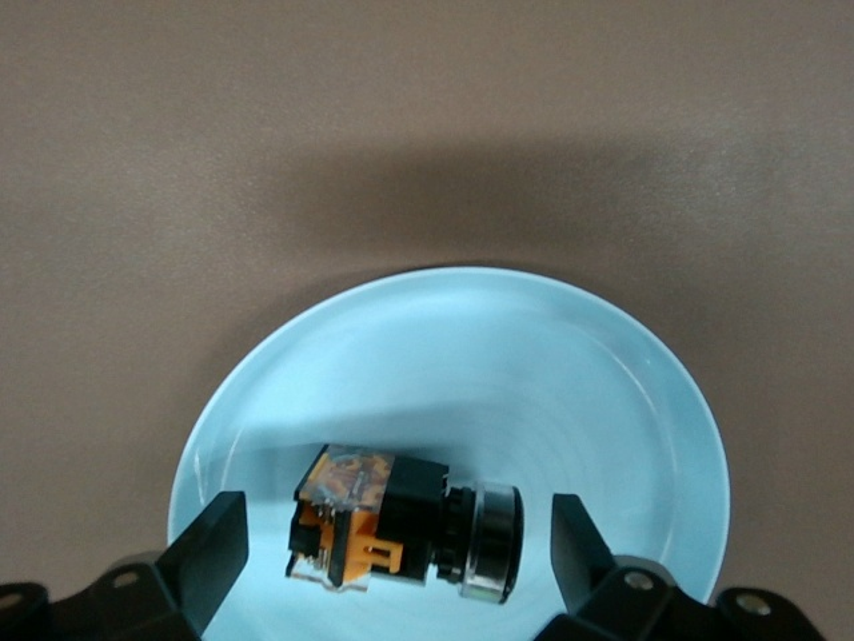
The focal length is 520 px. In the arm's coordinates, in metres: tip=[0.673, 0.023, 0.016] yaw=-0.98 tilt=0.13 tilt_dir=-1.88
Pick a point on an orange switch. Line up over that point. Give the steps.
Orange switch: pixel (402, 522)
Spot straight below the gripper: (398, 521)
Gap right in the picture ≈ 0.001 m
Gap up in the picture ≈ 0.009 m
Picture right, in the arm's axes = (cos(yaw), sin(yaw)) = (cos(-0.98), sin(-0.98)) = (0.557, -0.830)
Picture up, in the arm's axes = (-sin(yaw), cos(yaw)) = (0.830, 0.557)
Move = gap right * picture right + gap up * picture up = 0.001 * (0.557, -0.830) + 0.009 * (0.830, 0.557) = (0.008, 0.004) m
Target = tip + move = (0.673, 0.023) + (0.008, 0.004) = (0.681, 0.027) m
Distance to move = sqrt(0.008^2 + 0.004^2) = 0.009 m
Lined up already (within 0.02 m)? 0.009 < 0.02, so yes
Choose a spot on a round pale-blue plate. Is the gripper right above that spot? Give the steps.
Round pale-blue plate: pixel (627, 387)
Spot straight below the gripper: (398, 521)
Gap right in the picture ≈ 0.078 m
Gap up in the picture ≈ 0.038 m
Picture right, in the arm's axes = (cos(yaw), sin(yaw)) = (cos(-0.98), sin(-0.98)) = (0.557, -0.830)
Picture up, in the arm's axes = (-sin(yaw), cos(yaw)) = (0.830, 0.557)
Move = gap right * picture right + gap up * picture up = 0.078 * (0.557, -0.830) + 0.038 * (0.830, 0.557) = (0.075, -0.044) m
Target = tip + move = (0.673, 0.023) + (0.075, -0.044) = (0.748, -0.021) m
Distance to move = sqrt(0.075^2 + (-0.044)^2) = 0.087 m
Lined up (within 0.02 m)? 0.087 >= 0.02, so no
